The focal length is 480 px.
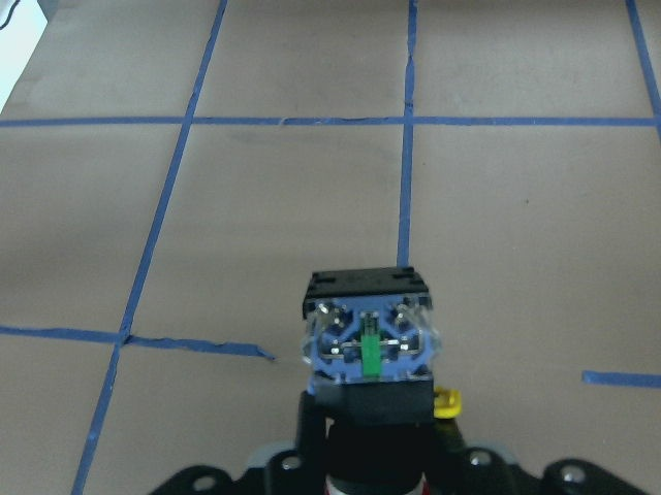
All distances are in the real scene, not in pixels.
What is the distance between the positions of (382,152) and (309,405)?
37.0 cm

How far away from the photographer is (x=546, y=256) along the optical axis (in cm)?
40.7

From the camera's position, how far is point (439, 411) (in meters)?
0.133

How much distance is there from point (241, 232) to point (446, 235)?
19.0 cm

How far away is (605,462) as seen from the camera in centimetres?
32.6

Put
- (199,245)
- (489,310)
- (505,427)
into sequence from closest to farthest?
1. (505,427)
2. (489,310)
3. (199,245)

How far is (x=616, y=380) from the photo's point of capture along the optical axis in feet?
1.153

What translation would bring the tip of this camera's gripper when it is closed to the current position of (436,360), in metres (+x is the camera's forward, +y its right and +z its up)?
(0.212, 0.067, -0.031)

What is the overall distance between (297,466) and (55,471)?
1.130 feet

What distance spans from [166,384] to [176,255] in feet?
0.395

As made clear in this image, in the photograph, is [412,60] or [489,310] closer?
[489,310]

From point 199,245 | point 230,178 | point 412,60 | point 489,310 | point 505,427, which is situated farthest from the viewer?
point 412,60

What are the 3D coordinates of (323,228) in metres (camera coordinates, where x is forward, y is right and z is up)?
(0.445, -0.010, 0.017)

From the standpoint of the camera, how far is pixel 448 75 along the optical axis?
0.526m

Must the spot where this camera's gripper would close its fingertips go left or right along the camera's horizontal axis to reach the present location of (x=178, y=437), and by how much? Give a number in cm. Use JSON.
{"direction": "left", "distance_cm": 13.2}

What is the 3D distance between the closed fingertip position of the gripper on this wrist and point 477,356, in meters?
0.234

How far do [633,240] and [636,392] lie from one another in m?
0.131

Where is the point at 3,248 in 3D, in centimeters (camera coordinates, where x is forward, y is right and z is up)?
(47.3, -32.9, -0.1)

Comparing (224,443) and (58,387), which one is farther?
(58,387)

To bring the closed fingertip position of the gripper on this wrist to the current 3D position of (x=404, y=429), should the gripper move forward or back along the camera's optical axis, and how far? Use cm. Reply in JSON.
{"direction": "back", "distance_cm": 3.1}

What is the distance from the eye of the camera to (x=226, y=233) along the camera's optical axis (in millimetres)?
453

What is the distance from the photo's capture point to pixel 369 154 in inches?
19.02

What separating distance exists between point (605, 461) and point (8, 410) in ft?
1.501

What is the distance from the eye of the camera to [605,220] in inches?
16.47

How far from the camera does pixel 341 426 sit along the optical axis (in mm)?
132

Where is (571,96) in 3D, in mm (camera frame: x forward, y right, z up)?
(493, 244, 155)

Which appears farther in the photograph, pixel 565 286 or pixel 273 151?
pixel 273 151
